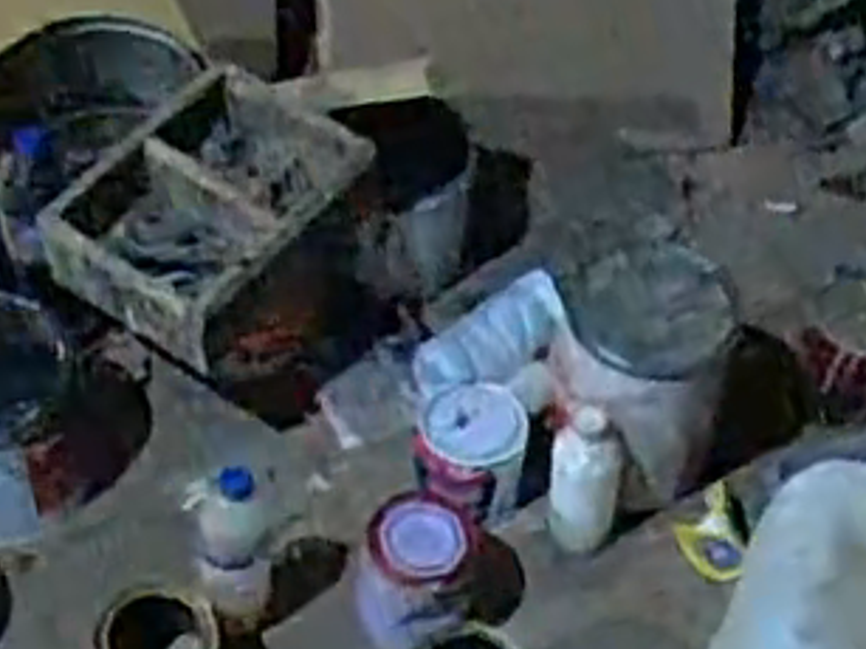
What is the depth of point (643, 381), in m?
1.57
